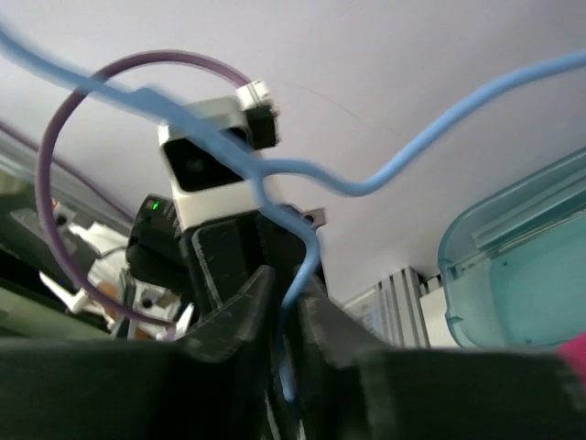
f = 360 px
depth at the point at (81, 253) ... 72.2 centimetres
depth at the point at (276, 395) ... 14.3 centimetres
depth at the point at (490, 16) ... 41.4 centimetres
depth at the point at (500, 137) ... 51.3 centimetres
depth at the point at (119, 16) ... 45.6 centimetres
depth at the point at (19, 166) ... 60.5 centimetres
